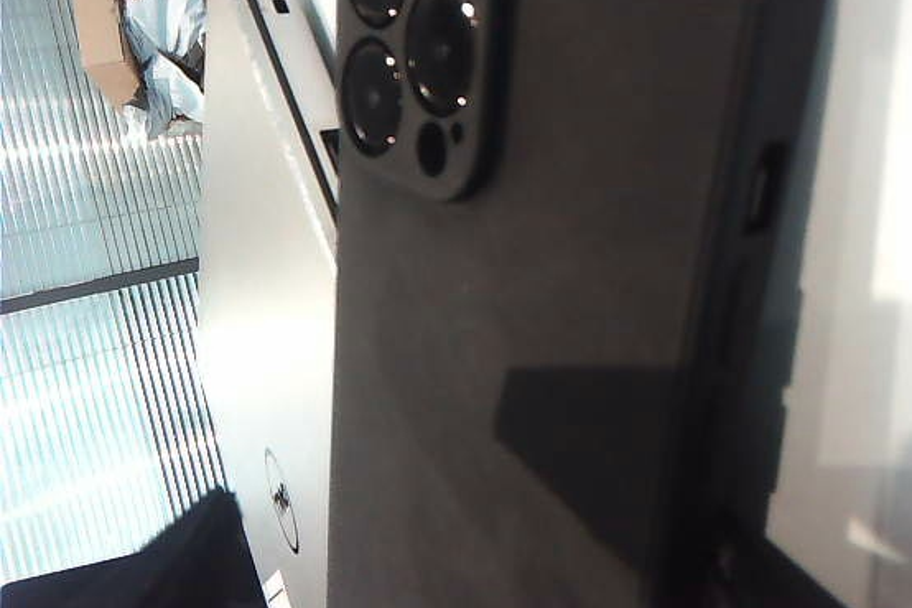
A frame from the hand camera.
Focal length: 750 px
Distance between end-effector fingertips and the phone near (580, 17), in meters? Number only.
0.063
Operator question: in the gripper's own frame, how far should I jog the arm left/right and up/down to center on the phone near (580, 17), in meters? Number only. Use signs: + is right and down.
[0.013, -0.059]
